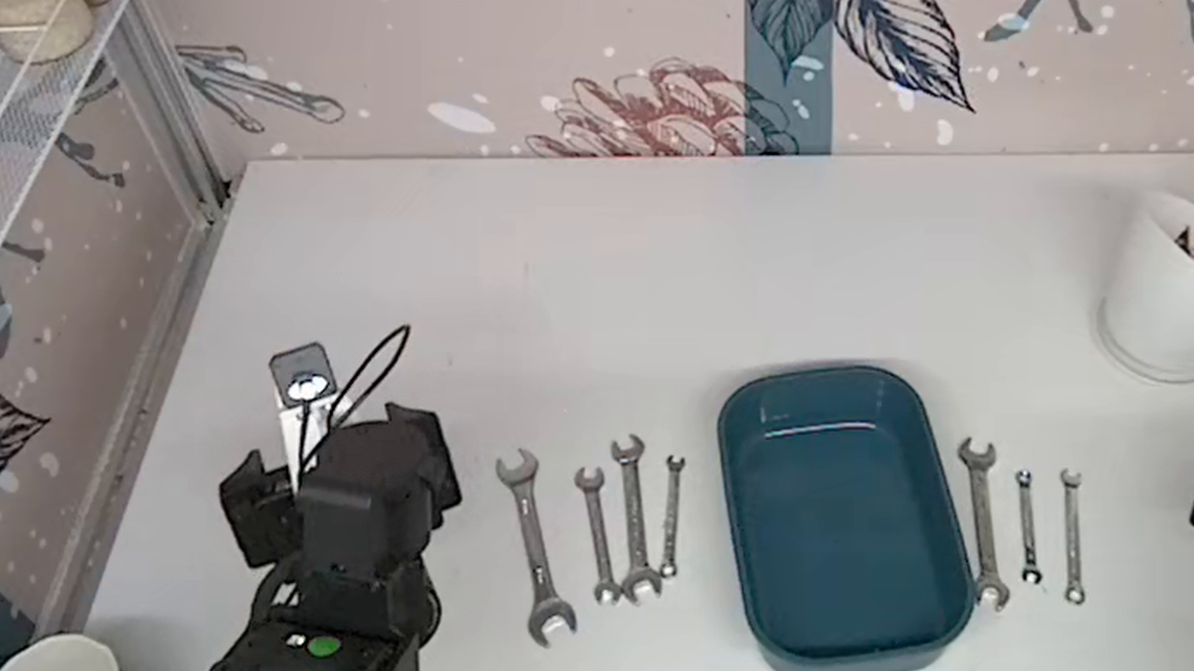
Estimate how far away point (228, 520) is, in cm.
75.2
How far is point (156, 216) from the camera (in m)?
1.219
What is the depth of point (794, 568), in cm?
95.5
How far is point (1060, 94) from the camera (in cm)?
123.3
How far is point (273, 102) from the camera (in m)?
1.217
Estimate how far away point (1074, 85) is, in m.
1.227
